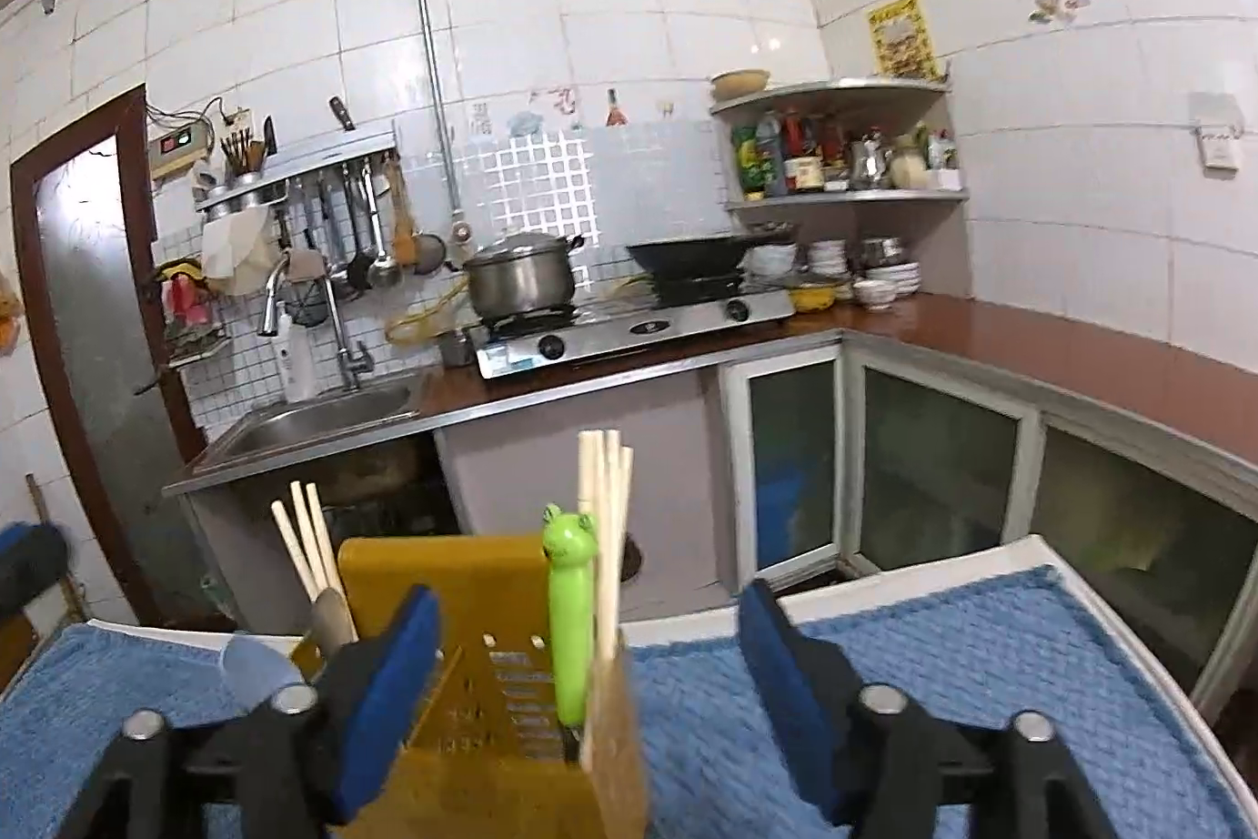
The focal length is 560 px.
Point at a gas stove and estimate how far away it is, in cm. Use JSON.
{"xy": [639, 326], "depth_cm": 114.1}
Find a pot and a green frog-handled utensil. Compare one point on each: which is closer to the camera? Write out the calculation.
Pot: pixel (521, 280), depth ≈ 116.1 cm
Green frog-handled utensil: pixel (568, 617), depth ≈ 18.3 cm
Comparison: 18.3 < 116.1
Closer: green frog-handled utensil
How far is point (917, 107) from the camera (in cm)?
120.8
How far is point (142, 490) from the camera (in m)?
1.461
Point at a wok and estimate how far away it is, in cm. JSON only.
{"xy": [694, 257], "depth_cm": 122.4}
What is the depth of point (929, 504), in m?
1.032
